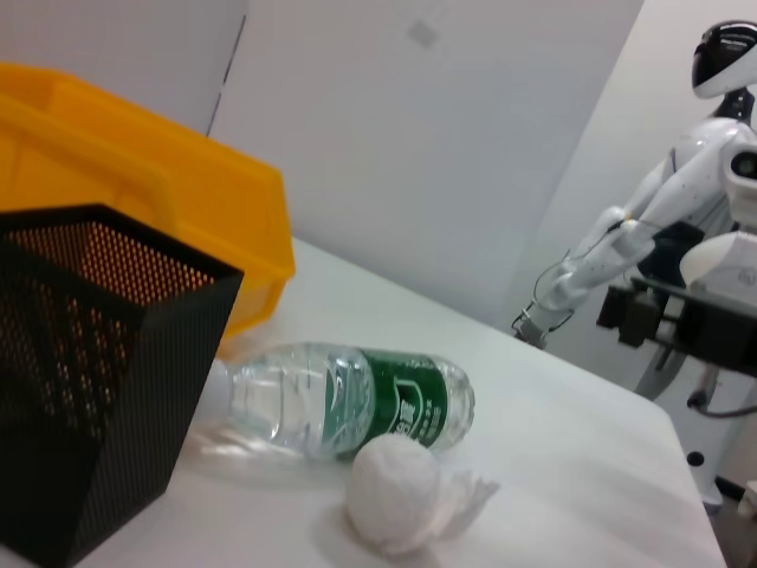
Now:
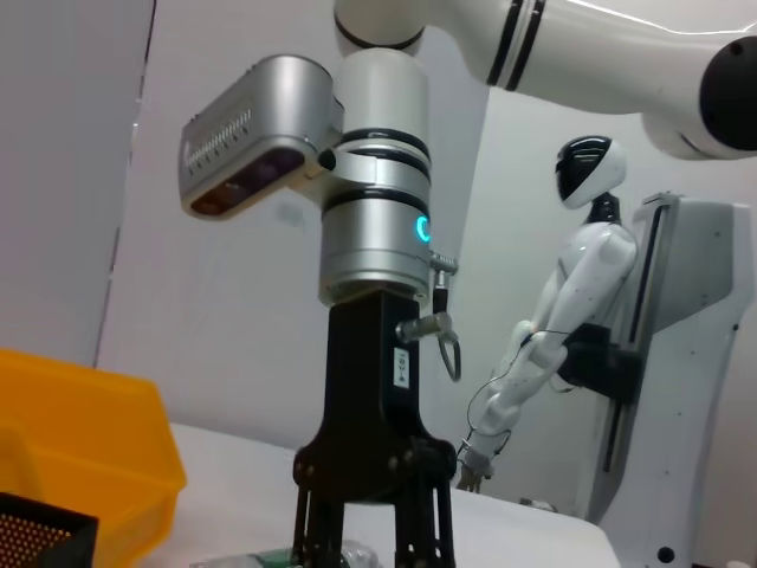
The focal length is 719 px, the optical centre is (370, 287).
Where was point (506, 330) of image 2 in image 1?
[592, 214]
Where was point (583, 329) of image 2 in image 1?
[678, 227]
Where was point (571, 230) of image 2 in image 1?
[695, 121]
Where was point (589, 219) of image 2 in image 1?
[717, 113]
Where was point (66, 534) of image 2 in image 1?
[210, 280]
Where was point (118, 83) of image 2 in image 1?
out of view
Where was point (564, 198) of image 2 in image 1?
[697, 84]
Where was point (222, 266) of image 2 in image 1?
[342, 78]
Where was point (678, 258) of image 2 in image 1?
out of view
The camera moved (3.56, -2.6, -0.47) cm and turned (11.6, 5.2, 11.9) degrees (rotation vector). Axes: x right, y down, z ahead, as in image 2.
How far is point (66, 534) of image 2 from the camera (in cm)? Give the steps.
In image 1: (210, 280)
Lens distortion: small
Without the rotation = (210, 280) rotated by (-11.6, -5.2, -11.9) degrees = (153, 470)
Disparity in x = 153 − 66 = 87 px
Pixels from centre = 153 − 370 = -217 px
Depth = (focal length × move right − pixels from centre × move ahead) ÷ disparity = (719 × 3.56 − (-217) × (-0.47)) ÷ 87 = (2559.64 − 101.99) ÷ 87 = 2457.65 ÷ 87 = 28.2 cm
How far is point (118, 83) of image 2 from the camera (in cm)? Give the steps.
In image 1: out of view, so can't triangulate
Depth ≈ 81.3 cm
